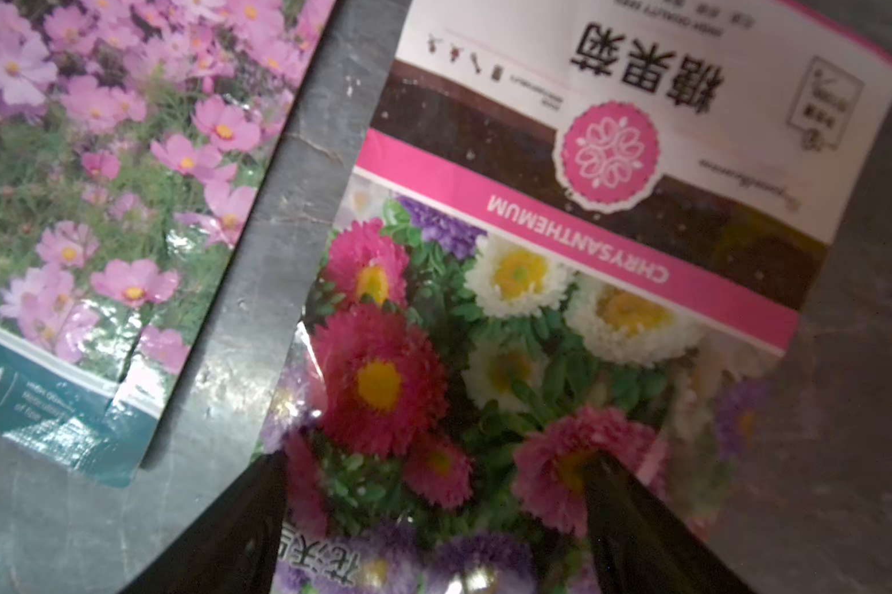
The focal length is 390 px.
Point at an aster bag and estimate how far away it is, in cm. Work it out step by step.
Location: (628, 117)
Endpoints: (335, 227), (763, 378)
Size in the image = √((763 − 335)² + (378 − 227)²) = 454 px
Real size ≈ 10.9 cm
Distance from the camera = focal length × real size ÷ size in the image = 390 × 10.9 ÷ 454 = 9.4 cm
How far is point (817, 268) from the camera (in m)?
0.09
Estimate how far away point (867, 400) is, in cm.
9.2
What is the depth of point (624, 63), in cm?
9.0
